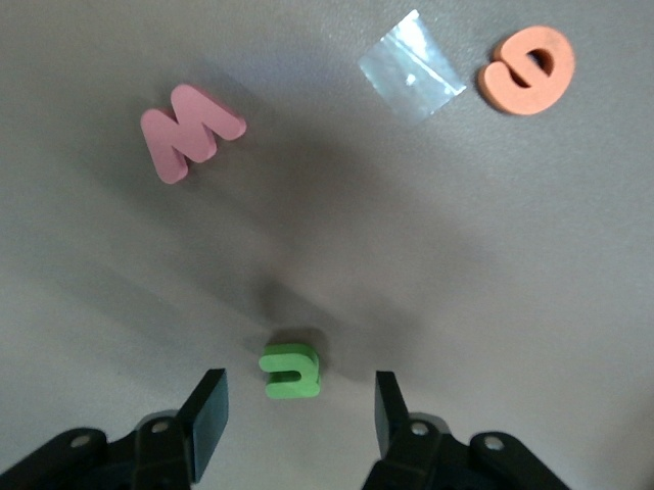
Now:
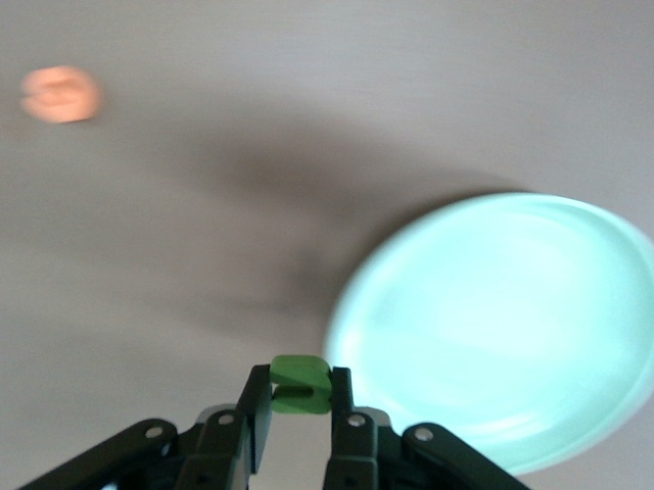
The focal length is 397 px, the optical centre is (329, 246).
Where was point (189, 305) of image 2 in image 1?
[496, 395]
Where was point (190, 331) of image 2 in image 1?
[477, 425]
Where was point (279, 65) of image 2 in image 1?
out of view
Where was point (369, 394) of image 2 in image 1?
out of view
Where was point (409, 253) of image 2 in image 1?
out of view
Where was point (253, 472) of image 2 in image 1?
on the gripper
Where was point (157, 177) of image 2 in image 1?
[561, 221]
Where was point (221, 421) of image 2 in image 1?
on the gripper
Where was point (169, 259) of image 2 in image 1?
[506, 332]
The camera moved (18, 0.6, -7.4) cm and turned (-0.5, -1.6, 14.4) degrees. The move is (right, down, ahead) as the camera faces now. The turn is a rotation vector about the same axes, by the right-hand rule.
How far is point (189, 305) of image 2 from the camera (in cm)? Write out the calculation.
Same point in image 1: (496, 395)
Lens distortion: small
Without the rotation = (496, 395) rotated by (0.5, 1.6, -14.4) degrees = (541, 345)
Disparity in x = 541 - 189 = 352 px
Pixels from centre = 541 - 329 = 212 px
Depth = (focal length × move right - pixels from centre × move ahead) / disparity = (397 × 18 - 212 × (-7.4)) / 352 = (7146 - (-1568.8)) / 352 = 8714.8 / 352 = 24.8 cm
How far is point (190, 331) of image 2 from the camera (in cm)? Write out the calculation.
Same point in image 1: (477, 425)
Lens distortion: small
Without the rotation = (477, 425) rotated by (0.5, 1.6, -14.4) degrees = (529, 379)
Disparity in x = 529 - 190 = 339 px
Pixels from centre = 529 - 329 = 200 px
Depth = (focal length × move right - pixels from centre × move ahead) / disparity = (397 × 18 - 200 × (-7.4)) / 339 = (7146 - (-1480)) / 339 = 8626 / 339 = 25.4 cm
